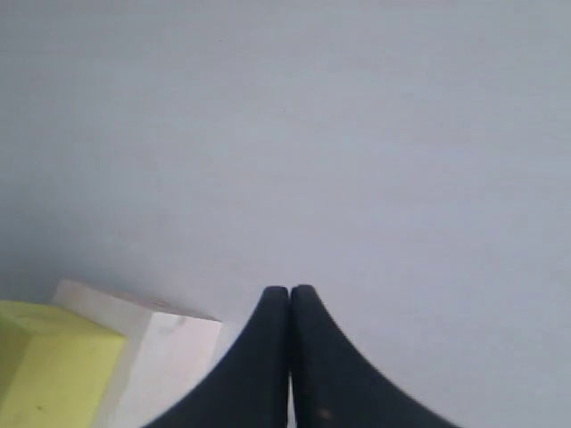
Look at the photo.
In this photo, does the spot at pixel [211, 15] lie less than 10 inches from the point the shot was taken from? True or false?
false
In this photo, does the spot at pixel [200, 297] lie less than 30 inches from the point the shot was taken from? True or false?
true
In this photo, does the spot at pixel [203, 211] lie less than 32 inches from the point the shot was taken from? True or false?
true
In this photo, does the spot at pixel [530, 202] lie less than 6 inches from the point the shot was taken from? True or false?
false
In this photo, does the spot at pixel [237, 83] lie less than 30 inches from the point the shot was taken from? True or false?
true
In this photo, does the spot at pixel [155, 204] lie less than 34 inches from the point the shot was taken from? True or false?
true
Camera-to-spot at pixel [162, 183] range? Round it. Say it as you would aloud.
fifteen inches
